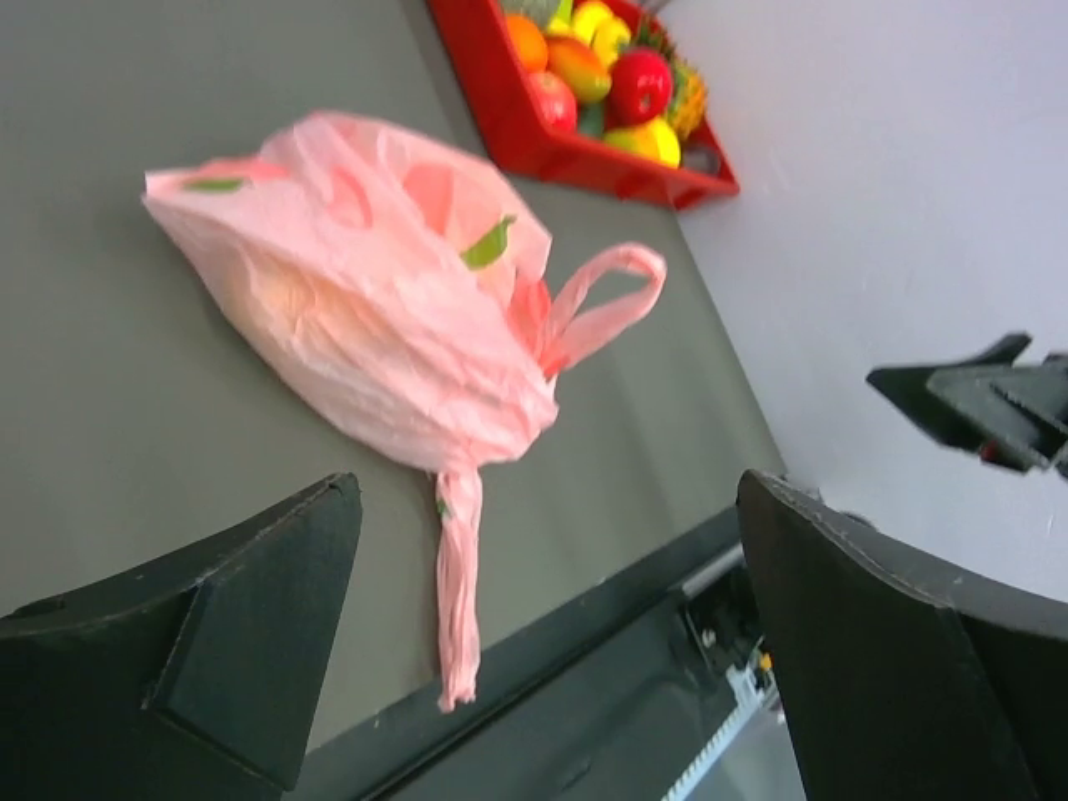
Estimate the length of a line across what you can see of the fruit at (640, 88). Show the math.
Real size ≈ 7.5 cm
Edges: (640, 49), (640, 122)
Size in pixels = 122 - 49 = 73 px
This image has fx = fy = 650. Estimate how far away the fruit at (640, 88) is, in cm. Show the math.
Depth = focal length × real size / size in pixels = 650 × 7.5 / 73 = 66.8 cm
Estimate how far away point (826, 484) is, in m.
0.88
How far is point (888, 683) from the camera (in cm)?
8.3
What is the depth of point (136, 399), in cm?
32.4
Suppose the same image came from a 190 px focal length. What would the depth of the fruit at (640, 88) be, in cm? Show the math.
Depth = focal length × real size / size in pixels = 190 × 7.5 / 73 = 19.5 cm
